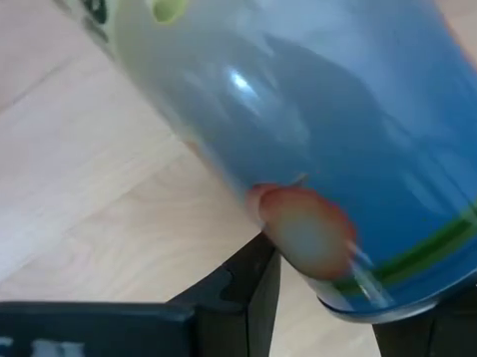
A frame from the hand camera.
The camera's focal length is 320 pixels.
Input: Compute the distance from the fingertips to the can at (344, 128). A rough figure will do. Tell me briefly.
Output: Distance from the fingertips to the can at (344, 128): 61 millimeters.
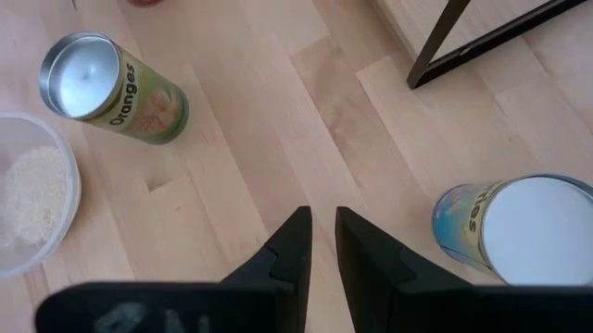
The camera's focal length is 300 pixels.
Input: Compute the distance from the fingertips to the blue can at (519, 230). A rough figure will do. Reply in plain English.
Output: Distance from the fingertips to the blue can at (519, 230): 120 millimeters.
